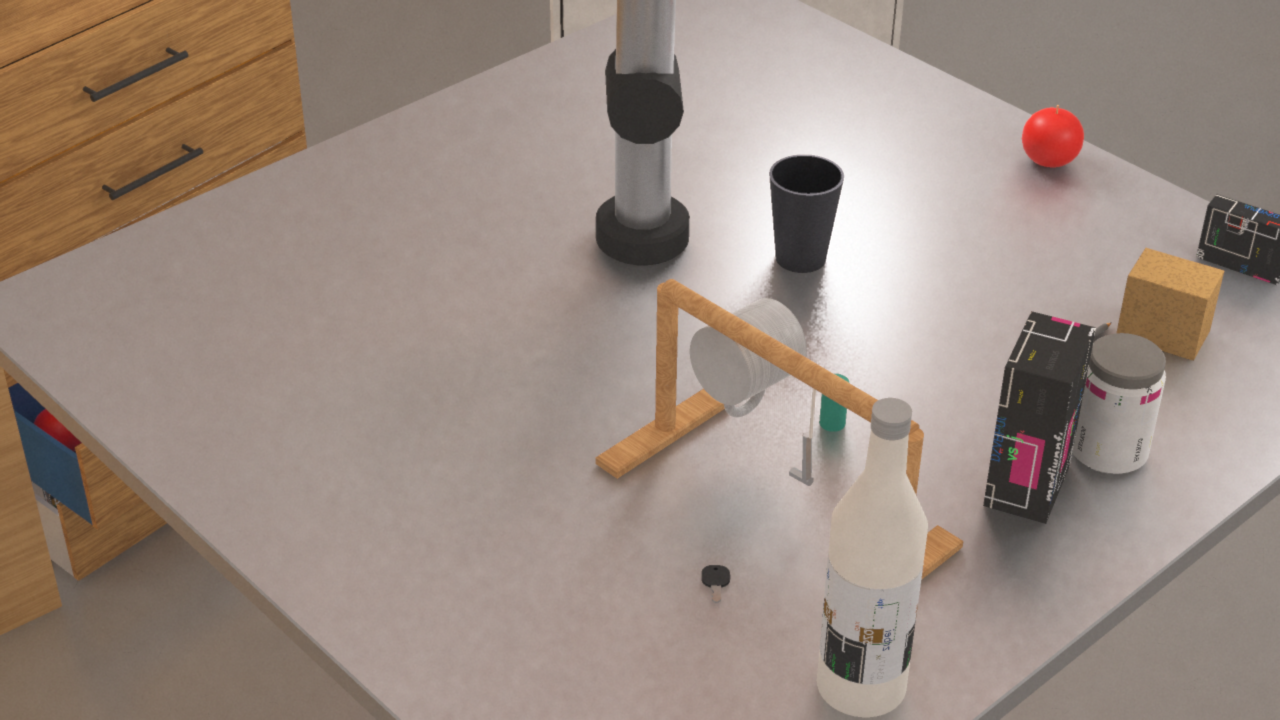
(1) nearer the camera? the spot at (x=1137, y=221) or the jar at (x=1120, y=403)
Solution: jar at (x=1120, y=403)
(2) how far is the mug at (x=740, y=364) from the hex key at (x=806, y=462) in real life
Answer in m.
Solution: 0.11
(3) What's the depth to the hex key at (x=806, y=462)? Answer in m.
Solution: 1.76
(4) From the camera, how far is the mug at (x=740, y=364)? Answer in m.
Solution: 1.77
